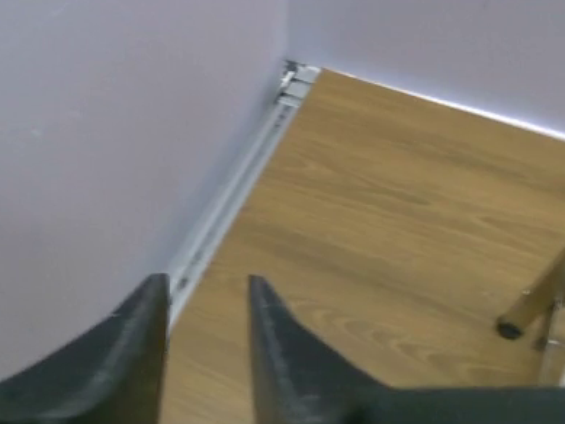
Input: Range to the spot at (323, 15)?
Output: approx. 27.0 in
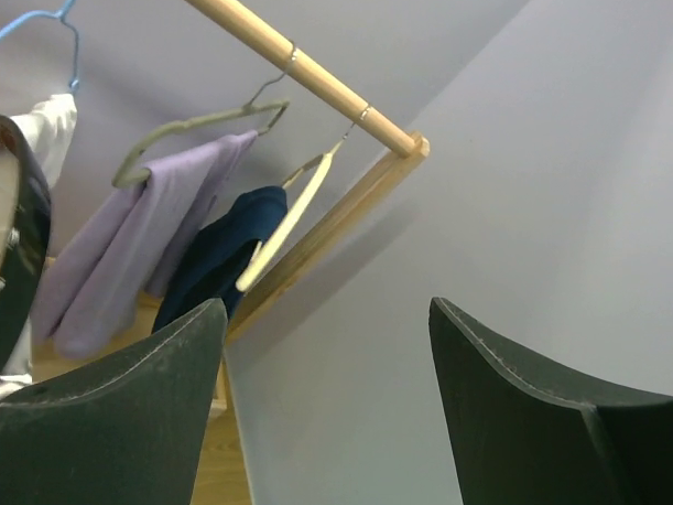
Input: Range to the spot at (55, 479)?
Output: approx. 2.5 in
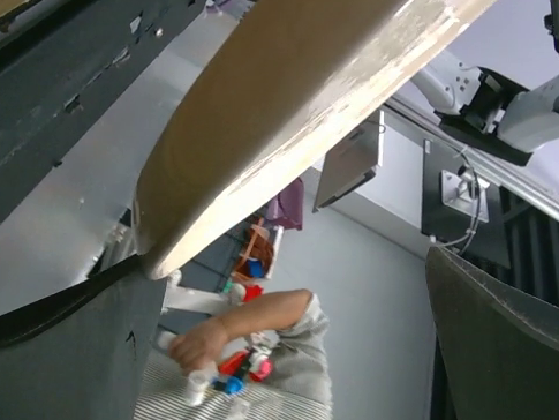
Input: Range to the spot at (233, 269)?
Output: approx. 99.9 in
